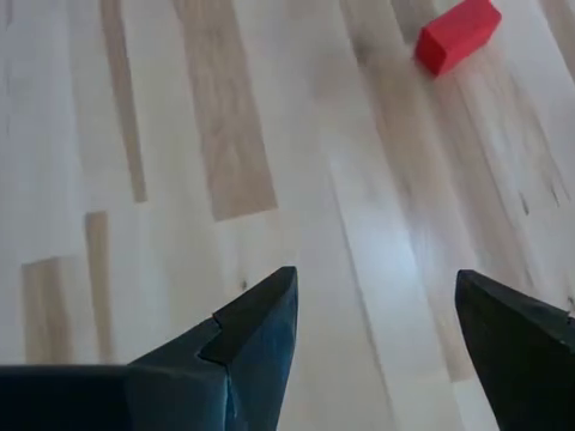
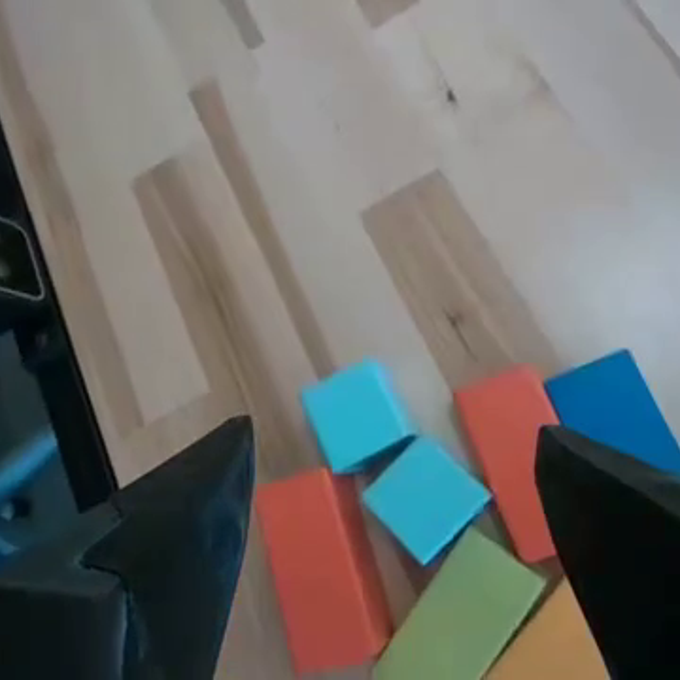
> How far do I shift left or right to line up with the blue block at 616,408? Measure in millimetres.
Right: 78 millimetres
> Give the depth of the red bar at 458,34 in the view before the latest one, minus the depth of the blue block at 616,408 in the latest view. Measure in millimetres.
97 millimetres
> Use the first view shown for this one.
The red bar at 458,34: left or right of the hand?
Right
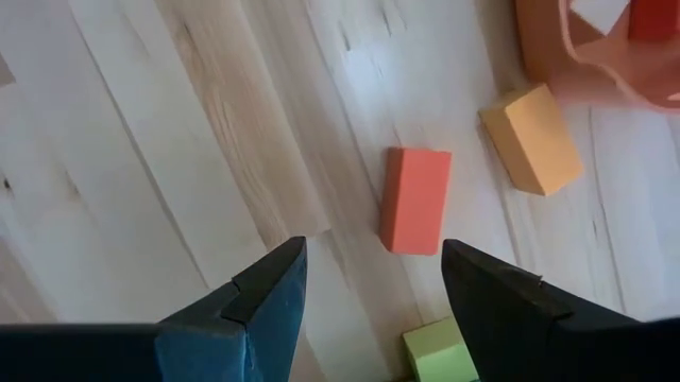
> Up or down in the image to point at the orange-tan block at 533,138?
Up
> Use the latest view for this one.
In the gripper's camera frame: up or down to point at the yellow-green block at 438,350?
Down
